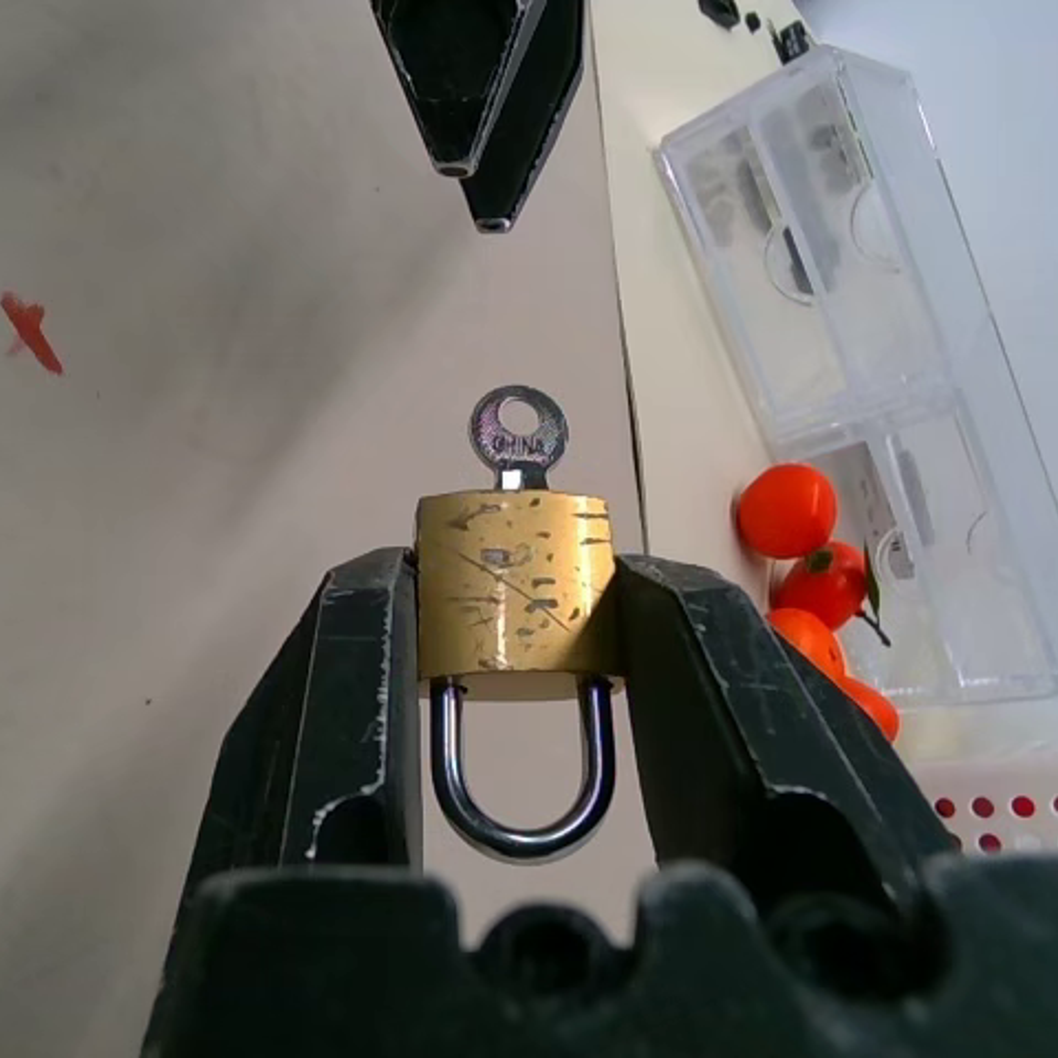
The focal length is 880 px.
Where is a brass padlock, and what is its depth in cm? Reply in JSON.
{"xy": [519, 552], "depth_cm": 9.7}
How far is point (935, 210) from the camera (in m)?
0.508
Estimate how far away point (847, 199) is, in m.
0.377
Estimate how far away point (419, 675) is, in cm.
10.0
